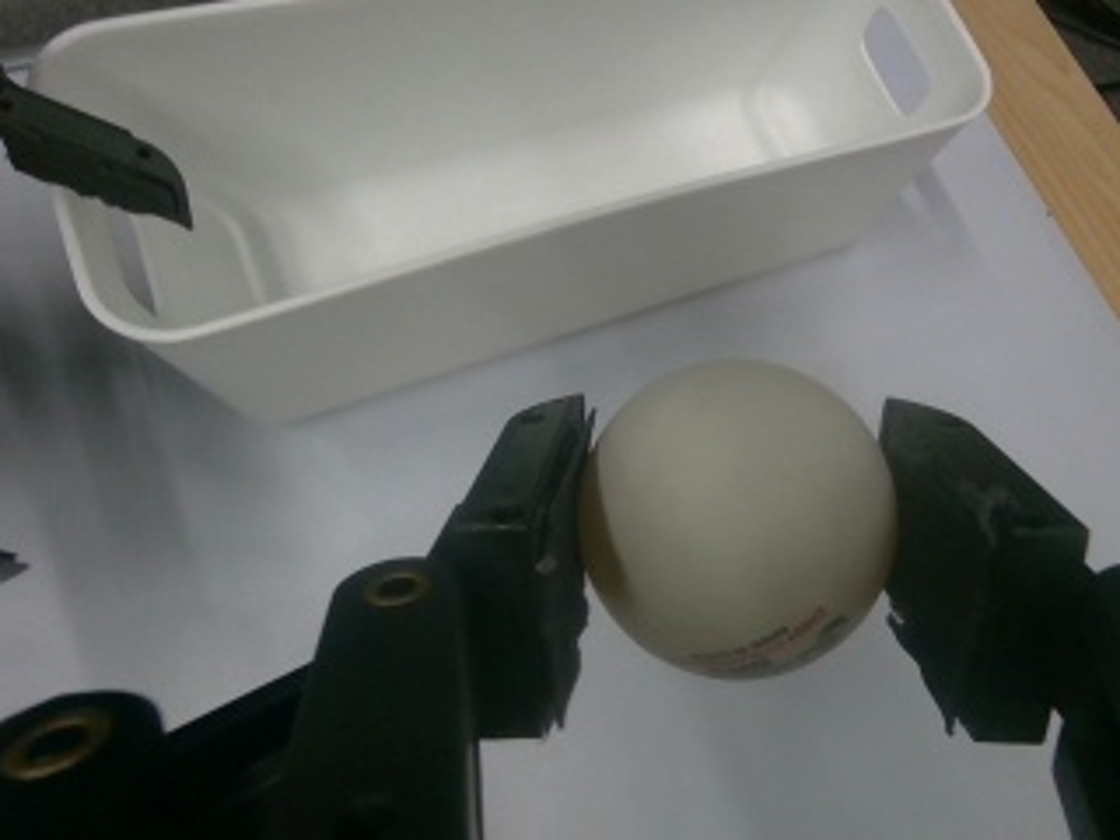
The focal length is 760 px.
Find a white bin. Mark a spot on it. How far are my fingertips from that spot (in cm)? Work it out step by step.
Where the fingertips would meet: at (716, 463), depth ≈ 11.2 cm
White bin: at (495, 194), depth ≈ 31.6 cm
Forward = object depth - fingertip depth = 31.6 - 11.2 = 20.4 cm
Right of the fingertips ≈ -7.6 cm
Down from the fingertips ≈ -10.0 cm
Total distance = √(forward² + right² + down²) = √(20.4² + (-7.6)² + (-10.0)²) = 24.0 cm
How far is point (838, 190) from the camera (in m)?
0.265
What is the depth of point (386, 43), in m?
0.245
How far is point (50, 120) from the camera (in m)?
0.170
